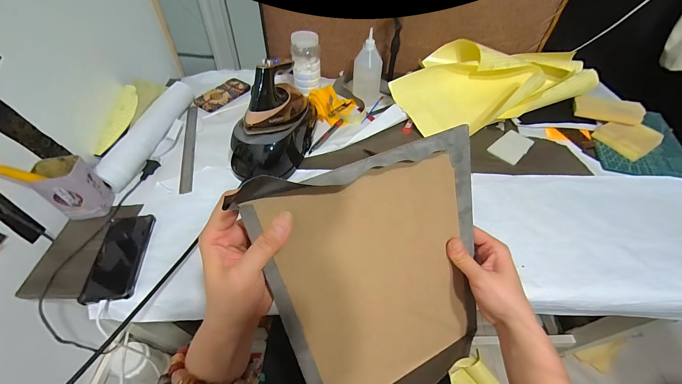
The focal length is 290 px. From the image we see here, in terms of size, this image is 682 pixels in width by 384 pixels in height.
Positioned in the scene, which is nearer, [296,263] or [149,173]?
[296,263]

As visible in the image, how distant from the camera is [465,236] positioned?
36.1 centimetres

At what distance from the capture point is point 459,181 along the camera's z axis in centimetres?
33.0

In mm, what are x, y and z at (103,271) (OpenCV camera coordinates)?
(-569, 191, 688)

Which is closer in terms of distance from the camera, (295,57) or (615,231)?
(615,231)

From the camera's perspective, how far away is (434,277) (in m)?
0.357

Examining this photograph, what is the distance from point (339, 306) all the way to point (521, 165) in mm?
608

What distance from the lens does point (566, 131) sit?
0.771m

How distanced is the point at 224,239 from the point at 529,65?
0.942m

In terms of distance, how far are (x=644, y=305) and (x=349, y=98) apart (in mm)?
786

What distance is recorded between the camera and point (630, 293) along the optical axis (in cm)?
50.3

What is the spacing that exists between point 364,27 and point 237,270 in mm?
847

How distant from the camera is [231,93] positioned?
0.856 metres

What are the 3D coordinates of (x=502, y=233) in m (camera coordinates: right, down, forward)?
(0.329, 0.085, 0.585)

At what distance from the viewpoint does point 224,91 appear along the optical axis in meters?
0.858

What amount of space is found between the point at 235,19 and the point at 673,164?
118.4 centimetres

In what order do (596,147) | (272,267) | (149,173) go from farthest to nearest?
(596,147), (149,173), (272,267)

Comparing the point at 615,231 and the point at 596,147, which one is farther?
the point at 596,147

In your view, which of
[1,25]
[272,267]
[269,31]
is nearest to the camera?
[272,267]

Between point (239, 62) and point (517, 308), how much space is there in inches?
36.89

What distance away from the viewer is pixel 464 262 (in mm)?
341

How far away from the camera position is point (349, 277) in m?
0.302

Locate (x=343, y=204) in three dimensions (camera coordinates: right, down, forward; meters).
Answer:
(0.003, 0.012, 0.274)
